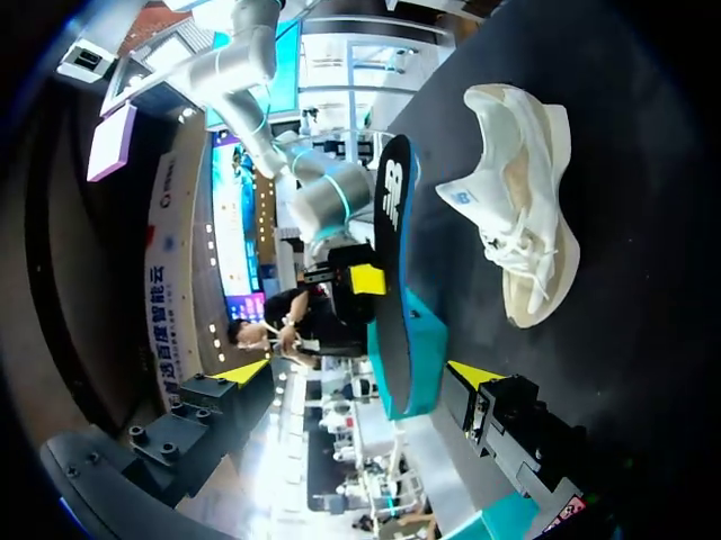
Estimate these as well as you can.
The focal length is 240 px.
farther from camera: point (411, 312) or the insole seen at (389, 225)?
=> point (411, 312)
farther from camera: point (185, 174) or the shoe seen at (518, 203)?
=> point (185, 174)
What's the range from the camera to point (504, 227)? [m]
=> about 0.186 m
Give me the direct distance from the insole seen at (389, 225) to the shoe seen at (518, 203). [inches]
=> about 4.8 in
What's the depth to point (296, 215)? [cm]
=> about 43.1 cm
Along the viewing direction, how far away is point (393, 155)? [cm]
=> about 17.5 cm
